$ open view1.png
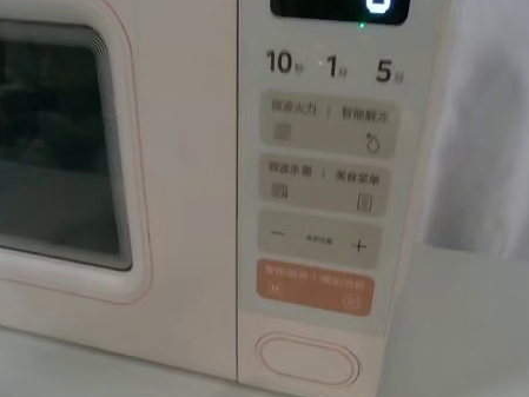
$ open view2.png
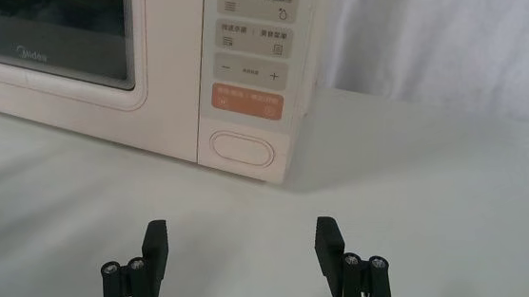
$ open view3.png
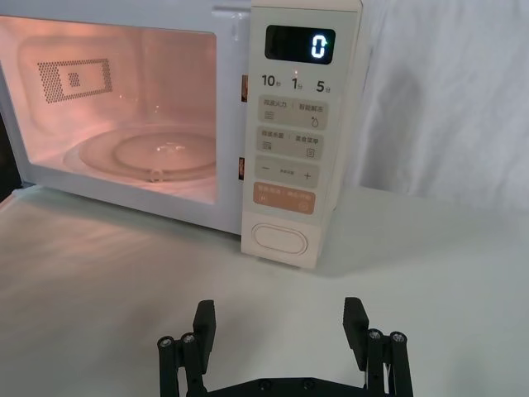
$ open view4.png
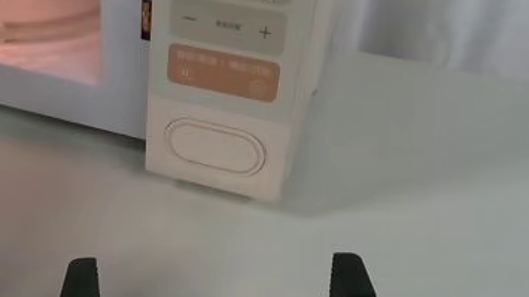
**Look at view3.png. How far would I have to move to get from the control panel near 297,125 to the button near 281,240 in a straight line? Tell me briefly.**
Roughly 0.115 meters in a straight line.

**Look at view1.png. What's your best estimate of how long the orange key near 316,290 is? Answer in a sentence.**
It's 0.058 meters long.

